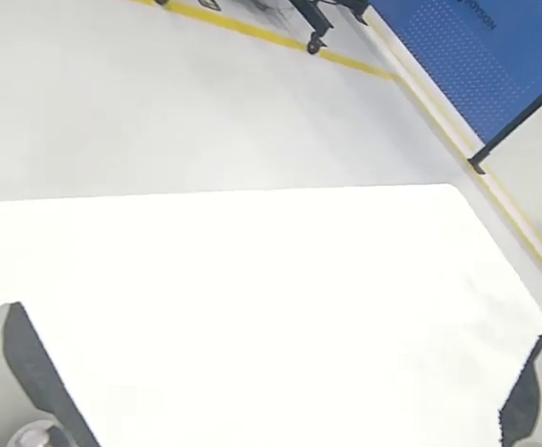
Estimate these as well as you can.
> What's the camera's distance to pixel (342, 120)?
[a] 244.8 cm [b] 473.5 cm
a
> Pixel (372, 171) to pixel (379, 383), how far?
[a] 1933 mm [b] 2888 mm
a
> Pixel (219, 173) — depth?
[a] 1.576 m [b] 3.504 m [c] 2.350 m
a
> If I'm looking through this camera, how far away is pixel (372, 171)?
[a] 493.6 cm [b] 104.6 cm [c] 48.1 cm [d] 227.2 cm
d
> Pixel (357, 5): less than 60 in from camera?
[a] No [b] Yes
a
